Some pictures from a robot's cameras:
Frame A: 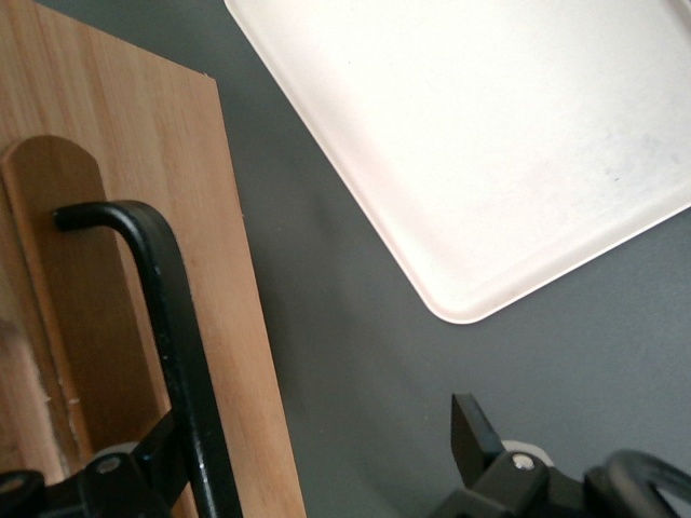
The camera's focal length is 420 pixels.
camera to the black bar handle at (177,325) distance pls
4.5 inches
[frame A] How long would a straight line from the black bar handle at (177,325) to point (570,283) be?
12.8 inches
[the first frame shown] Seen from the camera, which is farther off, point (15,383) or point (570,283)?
Point (570,283)
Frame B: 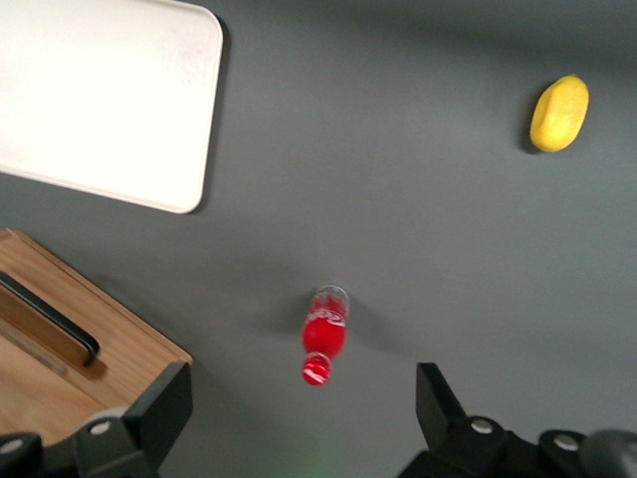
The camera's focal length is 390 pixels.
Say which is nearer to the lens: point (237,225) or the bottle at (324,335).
The bottle at (324,335)
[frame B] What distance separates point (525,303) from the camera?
21.8 inches
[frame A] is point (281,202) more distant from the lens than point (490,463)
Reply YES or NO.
YES
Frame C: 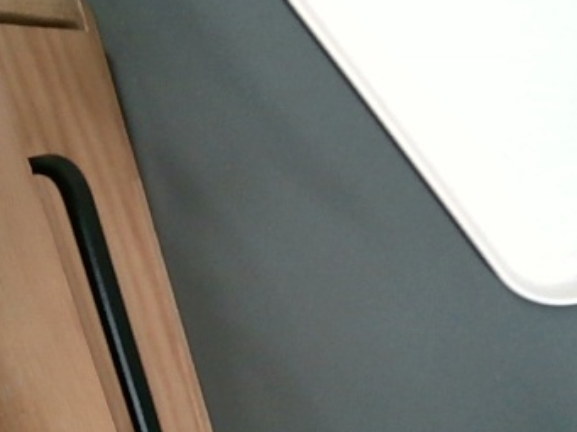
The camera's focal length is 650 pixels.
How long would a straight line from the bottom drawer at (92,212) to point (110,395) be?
3.0 inches
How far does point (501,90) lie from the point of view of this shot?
13.4 inches
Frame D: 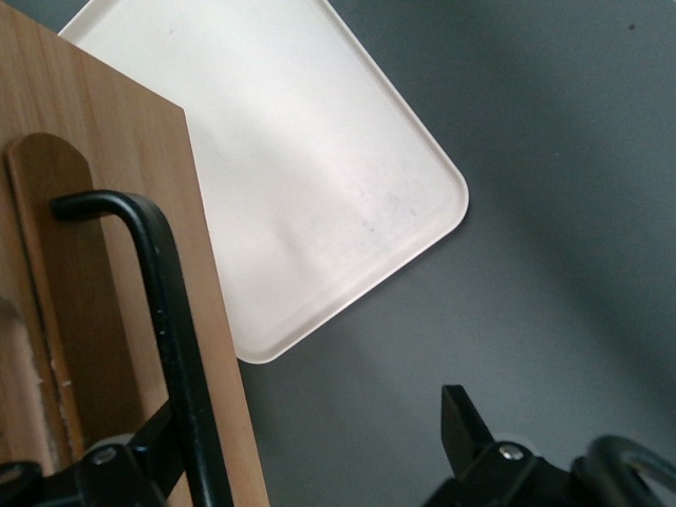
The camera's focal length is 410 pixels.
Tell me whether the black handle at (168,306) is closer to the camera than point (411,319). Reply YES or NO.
YES
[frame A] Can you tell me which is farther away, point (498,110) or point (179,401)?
Point (498,110)
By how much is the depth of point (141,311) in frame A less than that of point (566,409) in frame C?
8.5 inches
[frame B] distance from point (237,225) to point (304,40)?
10.4 inches
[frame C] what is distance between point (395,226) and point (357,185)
1.2 inches
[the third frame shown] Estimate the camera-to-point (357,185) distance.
14.4 inches
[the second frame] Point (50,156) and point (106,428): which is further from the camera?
Point (50,156)
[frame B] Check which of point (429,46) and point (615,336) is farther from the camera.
Point (615,336)
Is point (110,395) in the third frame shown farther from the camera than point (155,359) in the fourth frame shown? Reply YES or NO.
YES
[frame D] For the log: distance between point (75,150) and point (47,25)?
15.2 inches
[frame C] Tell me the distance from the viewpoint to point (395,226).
14.4 inches
